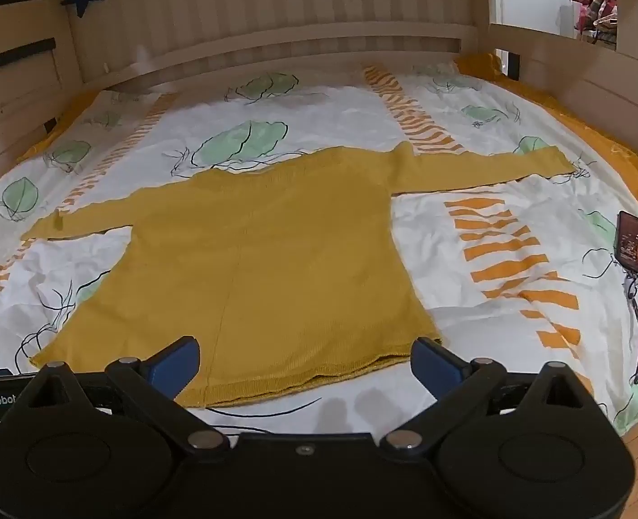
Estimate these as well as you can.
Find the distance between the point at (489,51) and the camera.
The range from the camera to the point at (489,51) is 1110 mm.
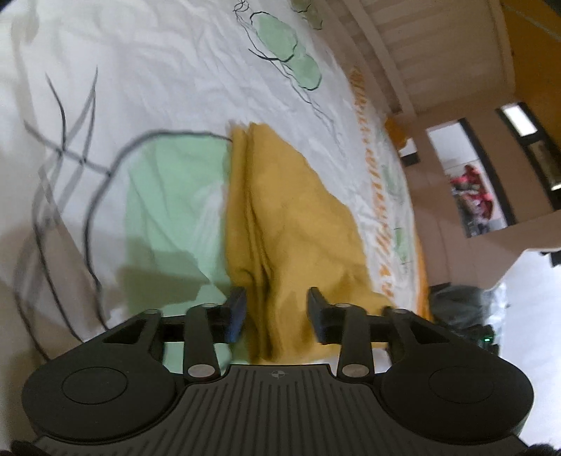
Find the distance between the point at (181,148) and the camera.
The range from the camera to the point at (181,148) is 186 mm.
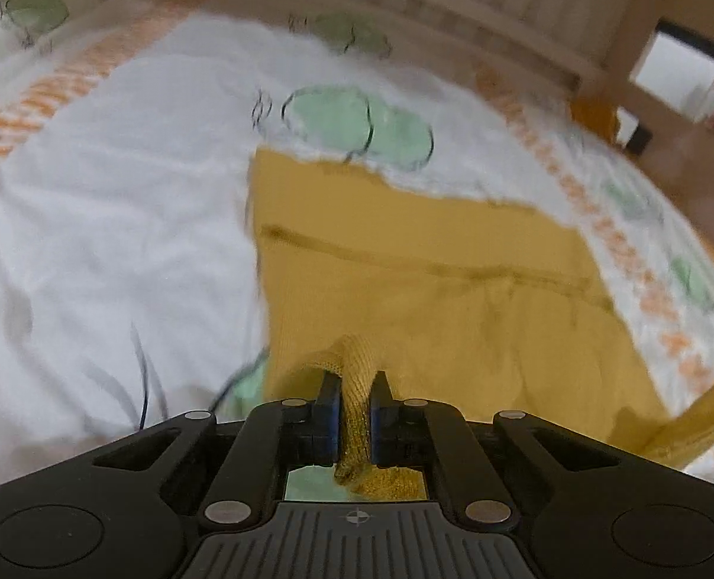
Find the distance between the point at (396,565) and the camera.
The range from the camera to the point at (396,565) is 49 mm.
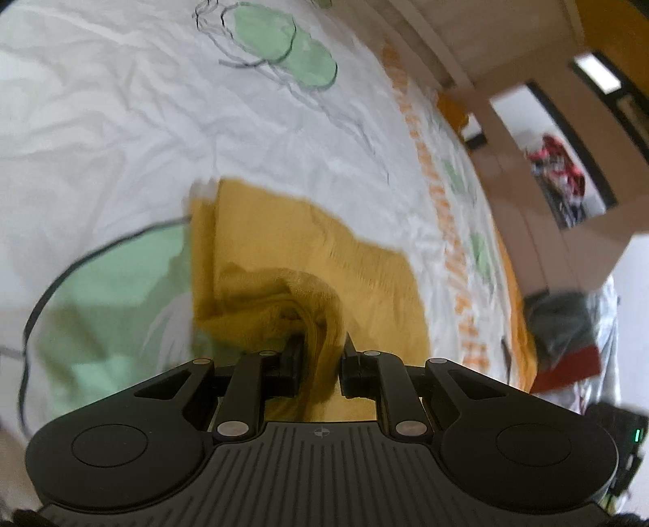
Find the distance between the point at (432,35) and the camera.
The range from the camera to the point at (432,35) is 937 mm.
